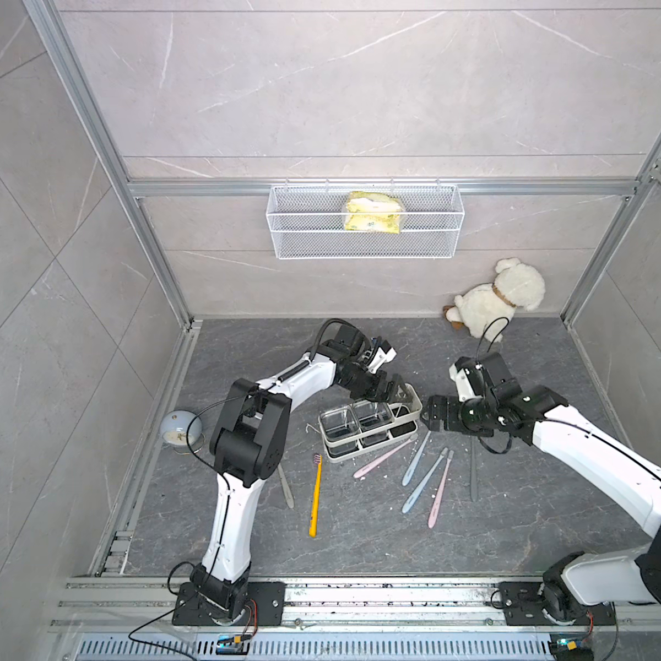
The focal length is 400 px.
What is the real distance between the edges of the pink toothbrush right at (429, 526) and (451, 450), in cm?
17.8
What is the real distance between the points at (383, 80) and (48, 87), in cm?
61.4
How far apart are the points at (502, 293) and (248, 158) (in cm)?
72.0
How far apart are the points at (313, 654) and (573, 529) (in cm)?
57.1
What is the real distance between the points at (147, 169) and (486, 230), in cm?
83.2
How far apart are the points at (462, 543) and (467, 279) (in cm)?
69.7
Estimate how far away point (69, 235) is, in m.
0.78
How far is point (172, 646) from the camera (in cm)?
71.3
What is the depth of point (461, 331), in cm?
118.4
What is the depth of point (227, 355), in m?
1.14
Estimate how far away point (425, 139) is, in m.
0.86
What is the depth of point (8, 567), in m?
0.65
